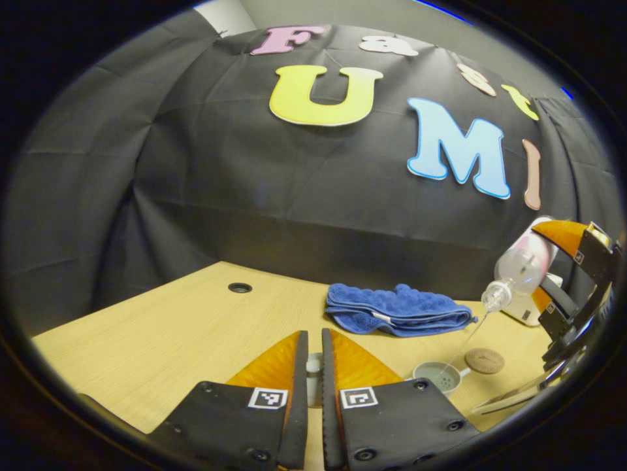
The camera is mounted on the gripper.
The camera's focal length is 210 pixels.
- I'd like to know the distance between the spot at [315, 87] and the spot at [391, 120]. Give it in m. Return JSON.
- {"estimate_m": 0.276}
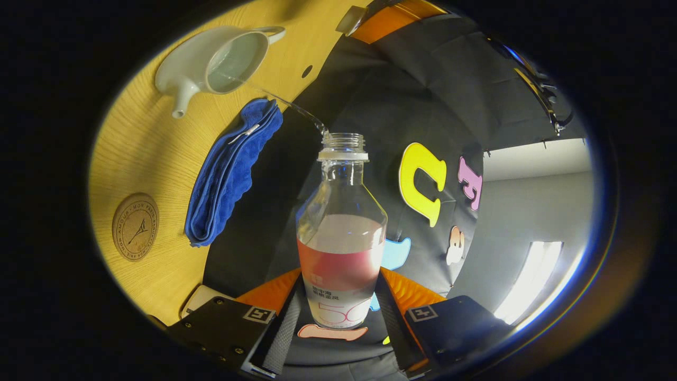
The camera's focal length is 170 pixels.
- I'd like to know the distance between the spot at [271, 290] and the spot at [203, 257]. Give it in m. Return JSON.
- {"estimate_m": 0.413}
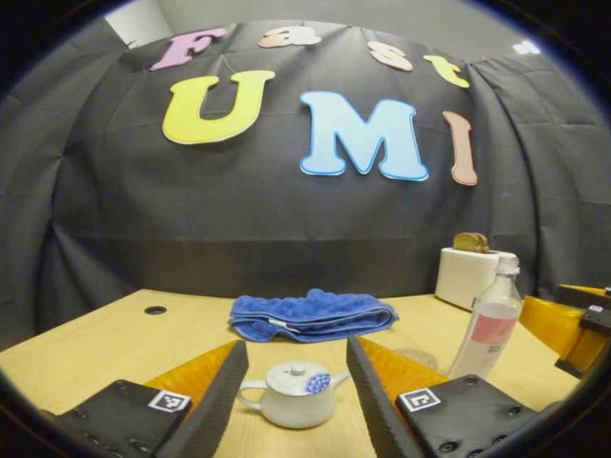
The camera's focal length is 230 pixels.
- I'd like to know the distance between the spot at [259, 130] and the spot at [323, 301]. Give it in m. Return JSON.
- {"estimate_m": 0.558}
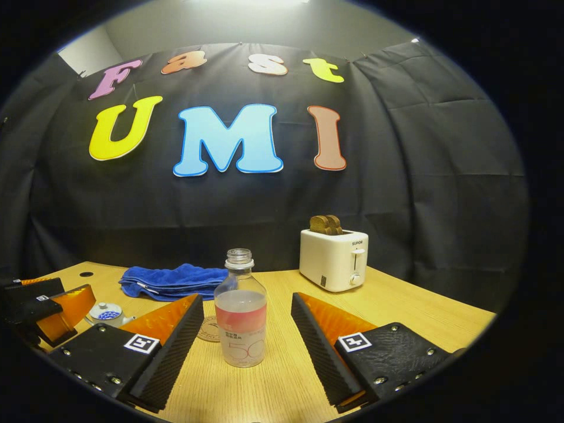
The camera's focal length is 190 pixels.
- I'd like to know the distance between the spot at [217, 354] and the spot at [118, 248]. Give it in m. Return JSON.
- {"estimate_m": 0.589}
